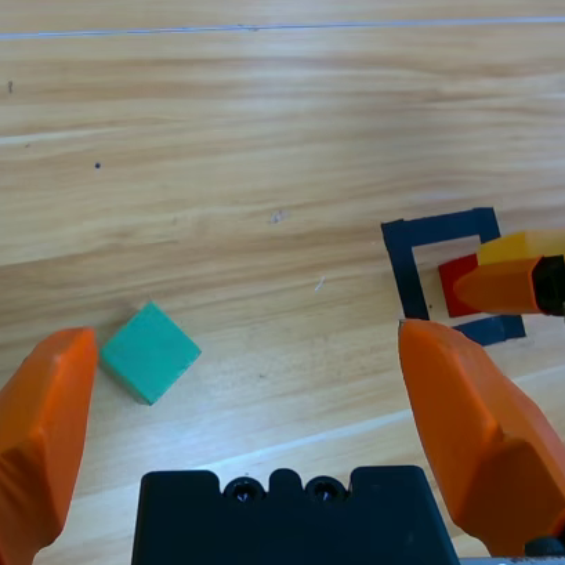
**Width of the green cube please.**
Approximately 42 mm

